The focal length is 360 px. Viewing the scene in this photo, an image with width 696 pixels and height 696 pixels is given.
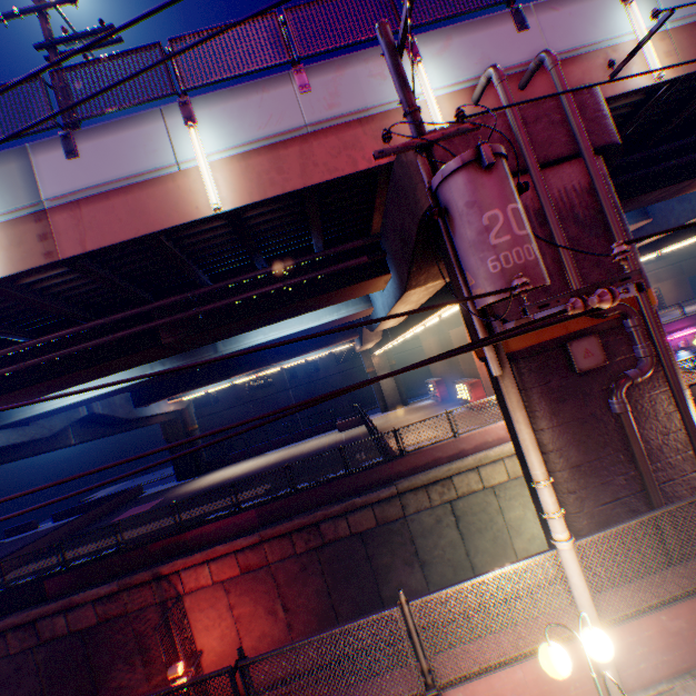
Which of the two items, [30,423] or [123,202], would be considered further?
[30,423]

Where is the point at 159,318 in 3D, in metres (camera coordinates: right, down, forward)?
(-5.62, -0.87, 10.64)

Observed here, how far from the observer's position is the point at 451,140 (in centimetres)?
681

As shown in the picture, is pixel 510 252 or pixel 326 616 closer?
pixel 510 252

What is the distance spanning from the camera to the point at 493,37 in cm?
787

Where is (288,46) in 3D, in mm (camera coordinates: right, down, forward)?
(-1282, -6532, 7755)

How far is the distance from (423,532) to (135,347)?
13187 mm

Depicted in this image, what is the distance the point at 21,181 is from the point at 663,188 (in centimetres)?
1741

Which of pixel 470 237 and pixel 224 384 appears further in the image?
pixel 224 384

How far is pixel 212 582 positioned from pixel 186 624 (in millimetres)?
1981

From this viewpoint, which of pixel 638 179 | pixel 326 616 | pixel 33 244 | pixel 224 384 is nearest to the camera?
pixel 33 244

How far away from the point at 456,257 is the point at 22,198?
8670 mm

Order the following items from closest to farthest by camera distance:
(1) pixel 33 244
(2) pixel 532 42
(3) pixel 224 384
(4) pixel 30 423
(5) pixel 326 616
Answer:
(1) pixel 33 244 → (2) pixel 532 42 → (5) pixel 326 616 → (4) pixel 30 423 → (3) pixel 224 384

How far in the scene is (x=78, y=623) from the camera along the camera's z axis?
14.4 meters

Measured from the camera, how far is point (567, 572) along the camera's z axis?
467 centimetres

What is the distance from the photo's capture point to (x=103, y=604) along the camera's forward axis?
14528mm

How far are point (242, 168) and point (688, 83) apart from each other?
11.2m

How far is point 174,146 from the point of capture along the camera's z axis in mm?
7471

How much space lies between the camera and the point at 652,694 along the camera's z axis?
185 inches

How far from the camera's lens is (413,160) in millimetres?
6939

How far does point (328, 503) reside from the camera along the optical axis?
50.2 feet

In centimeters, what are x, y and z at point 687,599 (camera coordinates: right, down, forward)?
(473, 351, 492)

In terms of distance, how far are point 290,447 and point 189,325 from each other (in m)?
26.0
